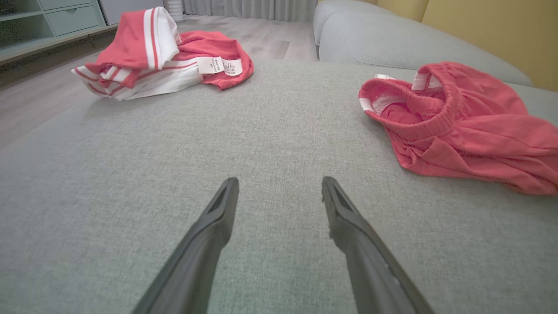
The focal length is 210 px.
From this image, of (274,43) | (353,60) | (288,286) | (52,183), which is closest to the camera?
(288,286)

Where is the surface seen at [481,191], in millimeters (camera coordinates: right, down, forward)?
(164, 20, 168)

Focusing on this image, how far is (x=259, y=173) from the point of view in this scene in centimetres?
17.6

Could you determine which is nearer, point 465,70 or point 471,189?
point 471,189

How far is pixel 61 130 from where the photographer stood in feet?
0.731

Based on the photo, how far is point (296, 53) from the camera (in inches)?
71.68

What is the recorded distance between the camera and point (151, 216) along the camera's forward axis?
150 mm

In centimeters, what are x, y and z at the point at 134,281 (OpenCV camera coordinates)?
(-8.7, 6.8, 12.4)

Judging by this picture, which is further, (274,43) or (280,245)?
(274,43)

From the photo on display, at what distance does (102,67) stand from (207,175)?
194mm

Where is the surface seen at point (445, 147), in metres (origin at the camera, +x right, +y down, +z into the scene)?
(0.125, -0.015, 0.158)

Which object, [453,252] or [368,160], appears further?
[368,160]

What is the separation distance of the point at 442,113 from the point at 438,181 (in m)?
0.055

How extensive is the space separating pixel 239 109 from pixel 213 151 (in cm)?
7.3

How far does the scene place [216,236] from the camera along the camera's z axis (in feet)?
0.254

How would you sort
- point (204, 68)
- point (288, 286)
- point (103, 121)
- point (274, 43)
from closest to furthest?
1. point (288, 286)
2. point (103, 121)
3. point (204, 68)
4. point (274, 43)

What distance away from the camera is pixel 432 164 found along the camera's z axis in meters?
0.172

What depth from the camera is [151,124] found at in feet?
0.724

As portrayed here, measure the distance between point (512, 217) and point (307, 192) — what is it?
0.514 feet

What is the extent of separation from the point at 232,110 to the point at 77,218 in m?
0.166

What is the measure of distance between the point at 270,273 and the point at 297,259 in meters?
0.018

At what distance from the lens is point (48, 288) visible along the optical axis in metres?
0.120

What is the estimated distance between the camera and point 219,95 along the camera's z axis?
0.876ft
